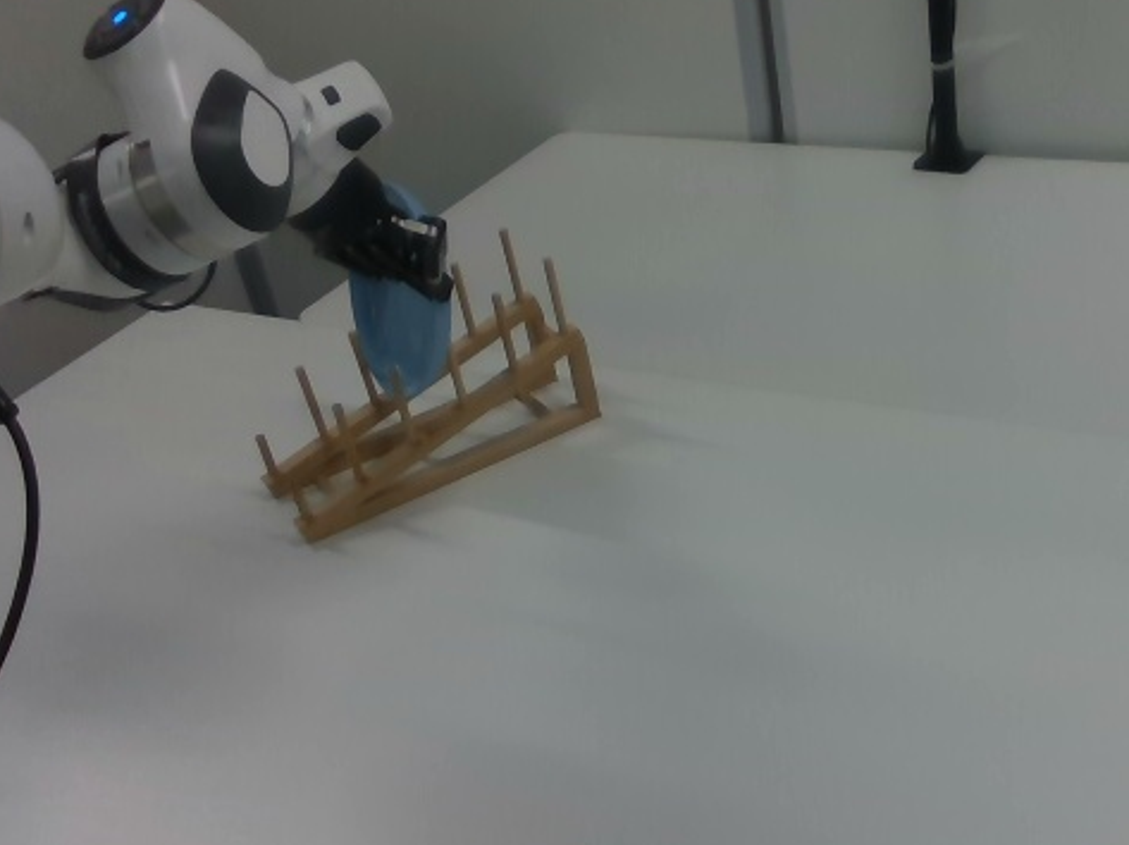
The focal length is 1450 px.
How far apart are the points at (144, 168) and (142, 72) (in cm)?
6.3
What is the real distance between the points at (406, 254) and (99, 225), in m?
0.280
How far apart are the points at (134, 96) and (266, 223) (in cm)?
11.2
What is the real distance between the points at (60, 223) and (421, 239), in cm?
40.7
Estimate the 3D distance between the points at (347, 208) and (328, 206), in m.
0.016
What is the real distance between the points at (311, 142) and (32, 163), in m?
0.314
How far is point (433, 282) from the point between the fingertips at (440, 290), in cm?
2.7
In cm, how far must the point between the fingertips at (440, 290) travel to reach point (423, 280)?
3.6
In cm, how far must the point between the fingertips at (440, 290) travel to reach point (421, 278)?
4.5
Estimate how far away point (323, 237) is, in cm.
111.7
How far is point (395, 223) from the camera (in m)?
1.143
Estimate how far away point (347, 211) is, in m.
1.103
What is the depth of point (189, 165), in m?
0.924
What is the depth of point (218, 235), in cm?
95.1
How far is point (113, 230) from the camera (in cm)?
94.6
